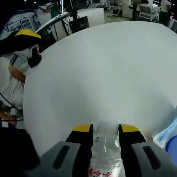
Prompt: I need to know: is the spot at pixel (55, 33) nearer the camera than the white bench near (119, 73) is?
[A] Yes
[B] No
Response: B

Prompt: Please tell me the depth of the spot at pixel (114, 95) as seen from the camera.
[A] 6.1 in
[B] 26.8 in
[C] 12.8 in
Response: A

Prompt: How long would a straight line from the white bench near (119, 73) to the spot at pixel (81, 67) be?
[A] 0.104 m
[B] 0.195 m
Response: A

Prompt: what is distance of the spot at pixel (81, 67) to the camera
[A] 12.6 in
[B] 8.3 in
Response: B

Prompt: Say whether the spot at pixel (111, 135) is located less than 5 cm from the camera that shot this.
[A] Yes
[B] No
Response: B

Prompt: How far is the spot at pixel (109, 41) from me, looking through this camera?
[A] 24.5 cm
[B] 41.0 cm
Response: A

